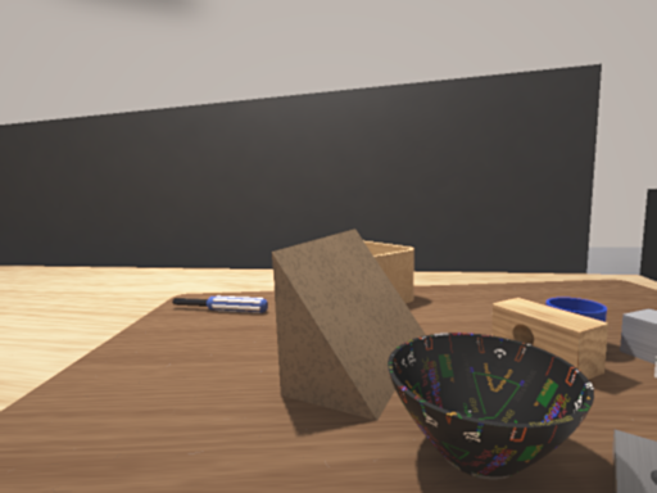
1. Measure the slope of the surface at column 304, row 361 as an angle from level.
90°.
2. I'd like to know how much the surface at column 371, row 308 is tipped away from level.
55°.
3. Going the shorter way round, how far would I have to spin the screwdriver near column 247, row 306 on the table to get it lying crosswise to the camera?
15°.
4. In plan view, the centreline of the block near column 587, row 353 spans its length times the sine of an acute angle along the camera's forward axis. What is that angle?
66°.
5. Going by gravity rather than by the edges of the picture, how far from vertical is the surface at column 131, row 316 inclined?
90°.
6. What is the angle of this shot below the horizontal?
9°.
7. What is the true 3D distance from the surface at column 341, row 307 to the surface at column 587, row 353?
6.7 in.
